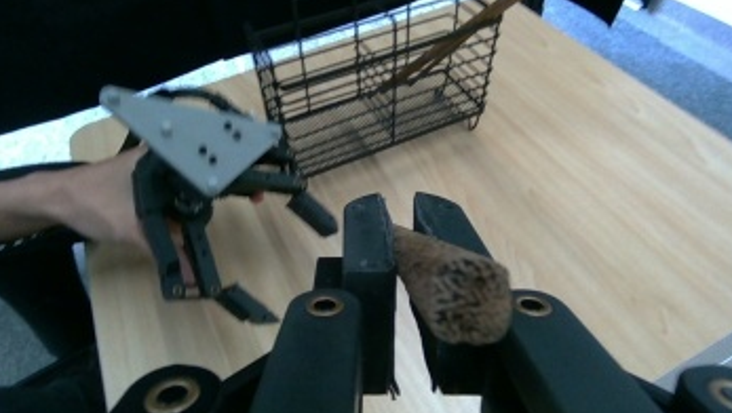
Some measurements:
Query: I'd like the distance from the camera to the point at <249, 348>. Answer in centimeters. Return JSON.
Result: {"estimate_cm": 34.5}
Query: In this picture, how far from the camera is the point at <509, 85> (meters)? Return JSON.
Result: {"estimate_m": 0.528}
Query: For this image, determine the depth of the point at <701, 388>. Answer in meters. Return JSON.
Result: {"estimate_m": 0.056}
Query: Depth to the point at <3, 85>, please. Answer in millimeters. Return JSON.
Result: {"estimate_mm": 1102}
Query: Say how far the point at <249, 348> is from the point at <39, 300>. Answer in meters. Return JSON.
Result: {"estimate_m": 0.281}
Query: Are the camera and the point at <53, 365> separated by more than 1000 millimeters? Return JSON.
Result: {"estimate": false}
